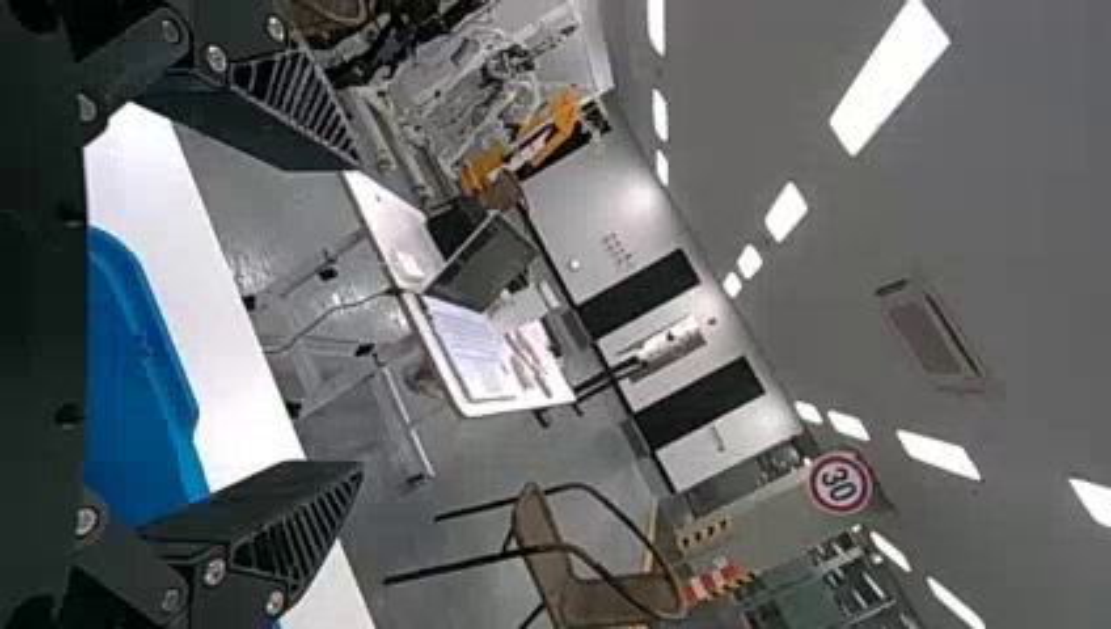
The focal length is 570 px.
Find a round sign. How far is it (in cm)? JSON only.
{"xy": [839, 473], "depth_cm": 435.0}
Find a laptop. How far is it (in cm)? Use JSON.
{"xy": [496, 255], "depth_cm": 129.3}
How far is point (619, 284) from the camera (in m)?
8.718
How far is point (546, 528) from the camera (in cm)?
190.7
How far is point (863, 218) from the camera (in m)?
3.899
